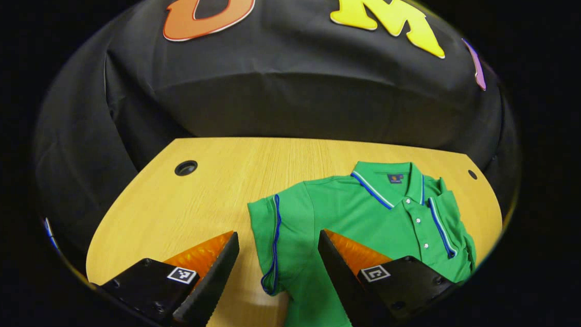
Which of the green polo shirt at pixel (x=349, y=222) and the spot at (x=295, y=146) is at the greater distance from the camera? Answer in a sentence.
Of the green polo shirt at pixel (x=349, y=222) and the spot at (x=295, y=146), the one farther from the camera is the spot at (x=295, y=146).

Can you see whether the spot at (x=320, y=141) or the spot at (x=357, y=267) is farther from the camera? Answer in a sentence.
Comparing the spot at (x=320, y=141) with the spot at (x=357, y=267), the object at greater depth is the spot at (x=320, y=141).

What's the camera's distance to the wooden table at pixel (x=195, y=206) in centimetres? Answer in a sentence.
The distance from the camera to the wooden table at pixel (x=195, y=206) is 21.8 centimetres.

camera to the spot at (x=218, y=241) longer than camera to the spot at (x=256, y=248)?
nope

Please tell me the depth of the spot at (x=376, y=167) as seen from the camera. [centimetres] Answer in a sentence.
The photo places the spot at (x=376, y=167) at a depth of 29.6 centimetres.

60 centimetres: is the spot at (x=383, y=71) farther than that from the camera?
nope

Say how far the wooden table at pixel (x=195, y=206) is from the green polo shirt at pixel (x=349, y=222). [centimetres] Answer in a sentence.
The wooden table at pixel (x=195, y=206) and the green polo shirt at pixel (x=349, y=222) sit about 22.9 centimetres from each other.

